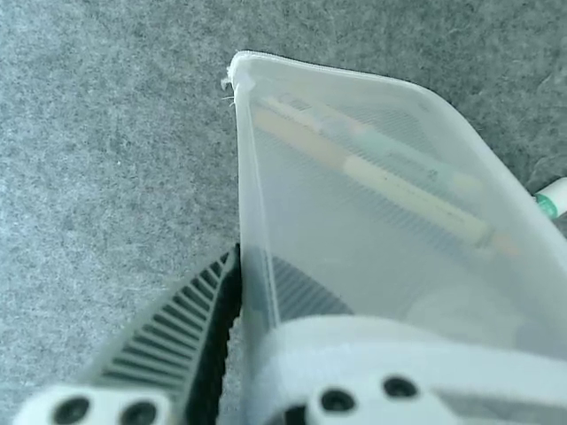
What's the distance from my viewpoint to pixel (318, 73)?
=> about 24.2cm
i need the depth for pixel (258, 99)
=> about 20.3cm
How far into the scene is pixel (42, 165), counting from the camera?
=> about 25.1cm
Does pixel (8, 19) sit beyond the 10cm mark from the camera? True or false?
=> true
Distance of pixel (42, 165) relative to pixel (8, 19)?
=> about 9.1cm
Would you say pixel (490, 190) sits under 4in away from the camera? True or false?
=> false
